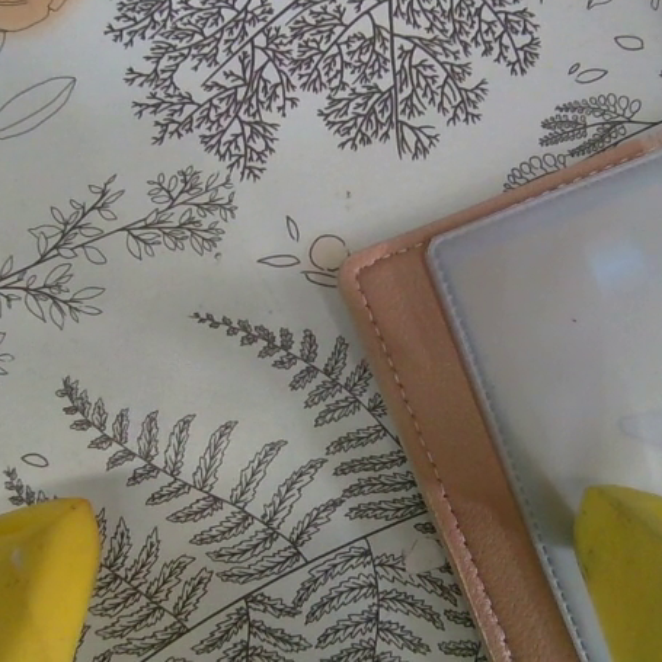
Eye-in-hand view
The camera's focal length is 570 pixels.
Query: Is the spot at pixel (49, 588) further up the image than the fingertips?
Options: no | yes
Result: no
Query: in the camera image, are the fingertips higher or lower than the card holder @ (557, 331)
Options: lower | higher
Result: lower
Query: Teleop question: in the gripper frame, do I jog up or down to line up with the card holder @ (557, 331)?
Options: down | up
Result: up
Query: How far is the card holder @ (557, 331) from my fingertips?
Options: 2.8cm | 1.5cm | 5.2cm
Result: 5.2cm
